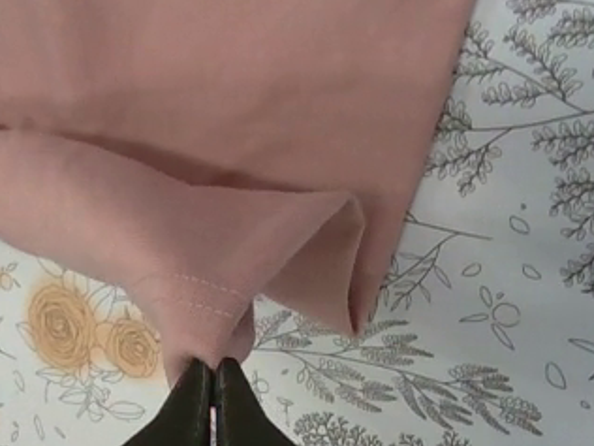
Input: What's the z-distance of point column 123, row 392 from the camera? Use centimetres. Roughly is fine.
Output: about 32 centimetres
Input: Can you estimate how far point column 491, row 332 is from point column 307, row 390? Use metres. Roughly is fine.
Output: about 0.07 metres
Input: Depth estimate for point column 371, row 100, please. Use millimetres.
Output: about 249 millimetres
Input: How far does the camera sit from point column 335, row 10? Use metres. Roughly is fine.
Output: about 0.25 metres
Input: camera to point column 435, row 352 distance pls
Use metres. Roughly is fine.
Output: about 0.25 metres
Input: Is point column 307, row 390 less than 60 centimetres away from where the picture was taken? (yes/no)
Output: yes
